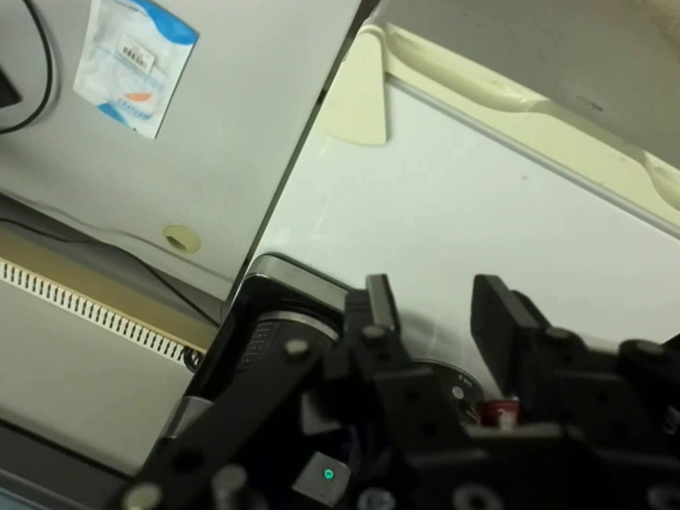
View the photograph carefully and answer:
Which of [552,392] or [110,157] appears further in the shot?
[110,157]

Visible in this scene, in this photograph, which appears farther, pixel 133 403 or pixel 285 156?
pixel 133 403

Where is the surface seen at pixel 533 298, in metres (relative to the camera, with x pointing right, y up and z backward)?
(0.219, -0.049, -0.587)

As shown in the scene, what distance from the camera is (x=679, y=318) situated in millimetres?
546

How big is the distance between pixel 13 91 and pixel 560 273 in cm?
81.0

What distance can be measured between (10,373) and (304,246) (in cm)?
50.8

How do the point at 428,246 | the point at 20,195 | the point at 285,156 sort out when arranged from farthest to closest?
the point at 20,195
the point at 285,156
the point at 428,246

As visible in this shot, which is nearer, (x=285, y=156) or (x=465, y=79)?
(x=465, y=79)

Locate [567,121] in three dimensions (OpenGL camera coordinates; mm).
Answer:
(201, 118, -460)

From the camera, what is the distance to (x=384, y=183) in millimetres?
545

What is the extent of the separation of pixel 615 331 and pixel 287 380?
0.576m

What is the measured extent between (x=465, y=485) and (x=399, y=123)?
1.494 feet

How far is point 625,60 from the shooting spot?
67.6 cm

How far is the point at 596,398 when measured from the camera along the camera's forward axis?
9.8 centimetres

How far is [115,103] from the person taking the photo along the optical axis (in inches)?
29.81

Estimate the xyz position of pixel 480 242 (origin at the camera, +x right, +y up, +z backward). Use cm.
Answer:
(15.1, 1.3, -56.0)

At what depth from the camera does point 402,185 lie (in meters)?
0.540

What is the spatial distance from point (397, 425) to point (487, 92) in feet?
1.448

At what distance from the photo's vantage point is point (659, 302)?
541 millimetres

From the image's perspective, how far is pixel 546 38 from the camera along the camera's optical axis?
0.608 m

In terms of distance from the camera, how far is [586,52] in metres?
0.631

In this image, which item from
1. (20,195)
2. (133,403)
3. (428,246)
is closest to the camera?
(428,246)
